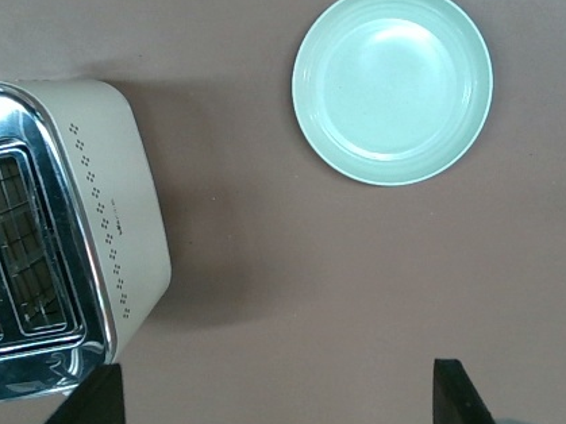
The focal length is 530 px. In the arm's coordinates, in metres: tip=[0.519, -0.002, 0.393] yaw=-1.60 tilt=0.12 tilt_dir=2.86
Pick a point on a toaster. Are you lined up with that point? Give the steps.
Toaster: at (45, 162)
Where the gripper would land: (315, 156)
Gap right in the image ≈ -0.191 m
Gap up in the image ≈ 0.030 m
Image right, in the arm's axes = (cos(yaw), sin(yaw)) = (cos(-1.60), sin(-1.60)) = (-0.029, -1.000)
Image up, in the arm's axes = (-sin(yaw), cos(yaw)) = (1.000, -0.029)
Move = gap right * image right + gap up * image up = -0.191 * (-0.029, -1.000) + 0.030 * (1.000, -0.029) = (0.036, 0.190) m
New position = tip + move = (0.519, -0.002) + (0.036, 0.190) = (0.555, 0.188) m
Distance to move = sqrt(0.036^2 + 0.190^2) = 0.193 m
Lined up (within 0.02 m)? 0.193 >= 0.02, so no
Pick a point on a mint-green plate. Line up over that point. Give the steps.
Mint-green plate: at (393, 80)
Where the gripper would land: (315, 156)
Gap right in the image ≈ 0.081 m
Gap up in the image ≈ 0.077 m
Image right, in the arm's axes = (cos(yaw), sin(yaw)) = (cos(-1.60), sin(-1.60)) = (-0.029, -1.000)
Image up, in the arm's axes = (-sin(yaw), cos(yaw)) = (1.000, -0.029)
Move = gap right * image right + gap up * image up = 0.081 * (-0.029, -1.000) + 0.077 * (1.000, -0.029) = (0.075, -0.083) m
New position = tip + move = (0.519, -0.002) + (0.075, -0.083) = (0.594, -0.085) m
Distance to move = sqrt(0.075^2 + (-0.083)^2) = 0.112 m
Lined up before moving (within 0.02 m)? 0.112 >= 0.02, so no
